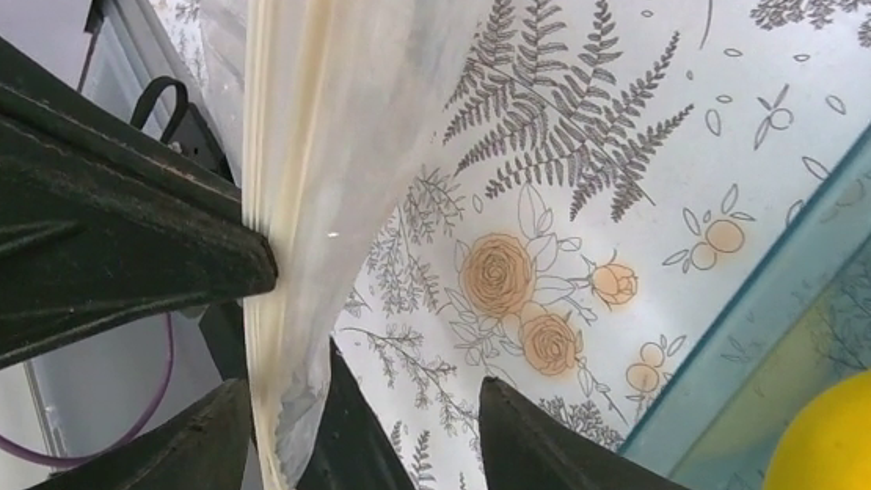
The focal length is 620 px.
the yellow lemon at <816, 482> side relative to gripper (left/right): Right
